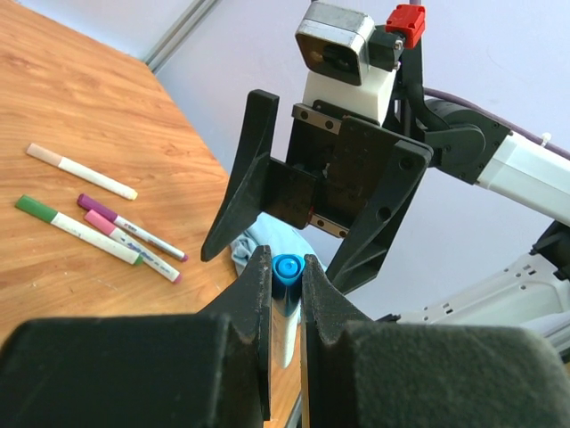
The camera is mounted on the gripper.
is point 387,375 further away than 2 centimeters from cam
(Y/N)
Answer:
Y.
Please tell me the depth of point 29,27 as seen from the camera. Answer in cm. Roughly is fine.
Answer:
Approx. 51 centimeters.
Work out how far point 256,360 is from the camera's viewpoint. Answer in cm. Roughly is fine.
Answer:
Approx. 7 centimeters.
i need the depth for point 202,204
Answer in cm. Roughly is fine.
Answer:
Approx. 59 centimeters.
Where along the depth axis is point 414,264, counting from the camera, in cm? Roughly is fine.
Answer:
Approx. 75 centimeters.
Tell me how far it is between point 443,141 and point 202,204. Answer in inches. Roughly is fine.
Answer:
Approx. 16 inches.
